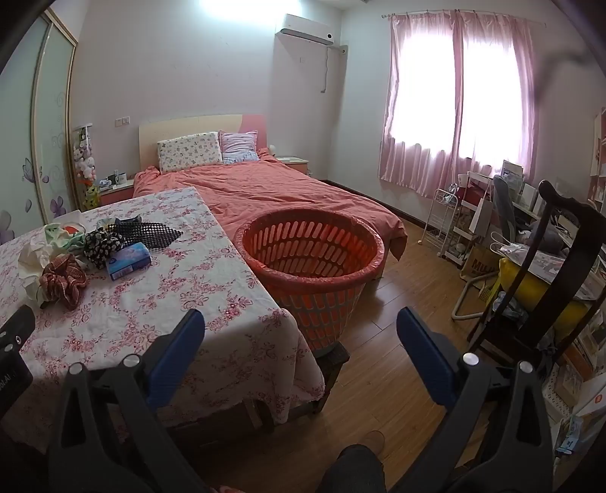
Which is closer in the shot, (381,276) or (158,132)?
(381,276)

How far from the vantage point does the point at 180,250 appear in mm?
341

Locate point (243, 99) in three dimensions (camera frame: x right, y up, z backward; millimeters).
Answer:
(-702, 1779, -2329)

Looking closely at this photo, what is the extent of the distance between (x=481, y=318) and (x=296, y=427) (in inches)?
42.36

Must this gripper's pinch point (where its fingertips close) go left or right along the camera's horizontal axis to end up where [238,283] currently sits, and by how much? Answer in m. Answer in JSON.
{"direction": "left", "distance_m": 0.082}

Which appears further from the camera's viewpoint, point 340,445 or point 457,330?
point 457,330

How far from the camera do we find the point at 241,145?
238.2 centimetres

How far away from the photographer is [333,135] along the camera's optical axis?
3216 mm

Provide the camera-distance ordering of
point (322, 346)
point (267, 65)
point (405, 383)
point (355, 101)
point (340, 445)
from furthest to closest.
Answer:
point (355, 101), point (267, 65), point (405, 383), point (340, 445), point (322, 346)

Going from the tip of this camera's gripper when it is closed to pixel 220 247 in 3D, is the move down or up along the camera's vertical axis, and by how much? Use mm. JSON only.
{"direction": "up", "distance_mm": 38}

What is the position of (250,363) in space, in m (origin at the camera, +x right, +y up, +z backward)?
(-0.062, -0.139, -0.251)

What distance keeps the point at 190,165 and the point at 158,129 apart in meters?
0.61

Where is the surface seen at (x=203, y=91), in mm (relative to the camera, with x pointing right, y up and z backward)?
(-1112, 1760, -2022)

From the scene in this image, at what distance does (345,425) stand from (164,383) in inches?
37.02

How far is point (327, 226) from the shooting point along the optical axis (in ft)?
1.83

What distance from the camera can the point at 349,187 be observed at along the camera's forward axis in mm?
3234

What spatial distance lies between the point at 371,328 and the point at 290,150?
262.7cm

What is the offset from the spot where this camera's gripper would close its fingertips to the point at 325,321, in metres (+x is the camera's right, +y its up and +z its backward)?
(0.041, -0.094, -0.271)

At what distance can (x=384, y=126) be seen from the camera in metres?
2.40

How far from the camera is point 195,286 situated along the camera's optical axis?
27.3cm

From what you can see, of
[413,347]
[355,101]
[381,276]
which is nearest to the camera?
[413,347]

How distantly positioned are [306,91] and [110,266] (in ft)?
10.78

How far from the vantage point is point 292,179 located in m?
1.83

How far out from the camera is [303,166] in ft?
9.14

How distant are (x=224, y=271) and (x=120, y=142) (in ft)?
8.56

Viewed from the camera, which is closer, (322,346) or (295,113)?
(322,346)

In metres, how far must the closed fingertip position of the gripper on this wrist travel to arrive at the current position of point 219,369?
0.17
